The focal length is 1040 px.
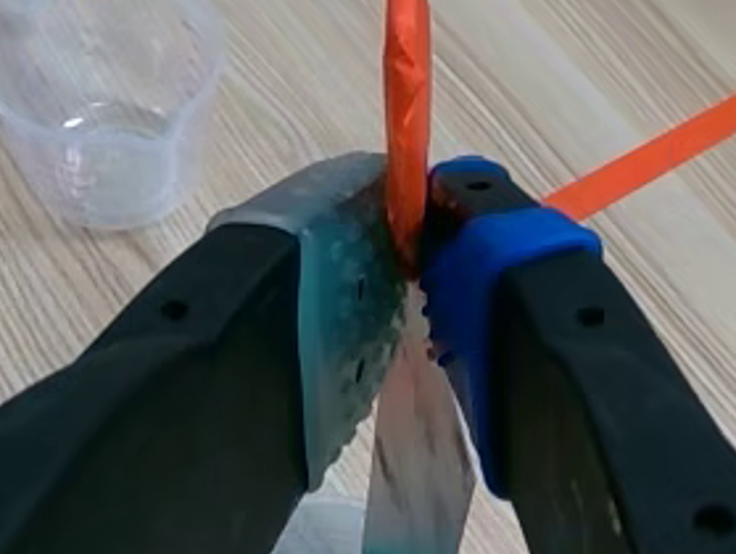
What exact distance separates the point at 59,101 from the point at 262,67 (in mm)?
96

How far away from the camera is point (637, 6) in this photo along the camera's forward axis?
22.70 inches

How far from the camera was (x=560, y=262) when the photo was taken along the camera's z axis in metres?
0.099

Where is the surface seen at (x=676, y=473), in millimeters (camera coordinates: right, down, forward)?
(21, 14, 70)

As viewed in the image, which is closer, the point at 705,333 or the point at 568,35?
the point at 705,333

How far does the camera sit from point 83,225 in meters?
0.457

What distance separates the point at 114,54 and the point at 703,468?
43.9 centimetres

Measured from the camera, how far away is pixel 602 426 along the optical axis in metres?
0.076

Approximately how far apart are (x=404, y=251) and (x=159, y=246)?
35.0cm

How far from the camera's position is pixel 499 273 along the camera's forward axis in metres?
0.100

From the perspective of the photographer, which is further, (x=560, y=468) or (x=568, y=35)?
(x=568, y=35)

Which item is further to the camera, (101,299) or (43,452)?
(101,299)

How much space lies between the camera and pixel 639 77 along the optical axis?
1.804ft

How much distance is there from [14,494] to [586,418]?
3.9cm

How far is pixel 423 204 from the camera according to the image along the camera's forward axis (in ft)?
0.405

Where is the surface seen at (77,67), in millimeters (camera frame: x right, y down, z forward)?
(-129, -95, 479)

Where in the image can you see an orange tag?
(410, 77)

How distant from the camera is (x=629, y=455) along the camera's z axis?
0.073m
